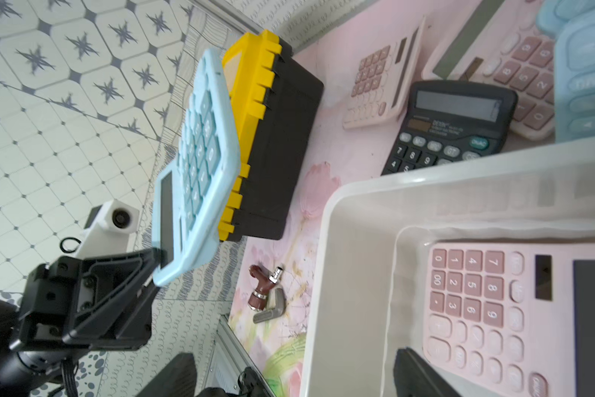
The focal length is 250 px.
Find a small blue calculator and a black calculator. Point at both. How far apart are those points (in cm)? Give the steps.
Small blue calculator: pixel (194, 184), depth ≈ 17.7 cm
Black calculator: pixel (454, 127), depth ≈ 27.8 cm
Gap across the image ≈ 25.7 cm
Depth gap = 27.8 - 17.7 = 10.1 cm
Total distance = √(gap across the image² + depth gap²) = √(25.7² + 10.1²) = 27.6 cm
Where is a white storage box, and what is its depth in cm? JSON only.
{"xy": [577, 190], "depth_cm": 14.3}
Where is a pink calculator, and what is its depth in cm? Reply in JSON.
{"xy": [532, 325], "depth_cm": 20.1}
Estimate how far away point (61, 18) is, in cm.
47.4
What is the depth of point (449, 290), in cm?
25.8
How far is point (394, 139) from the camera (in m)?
0.370
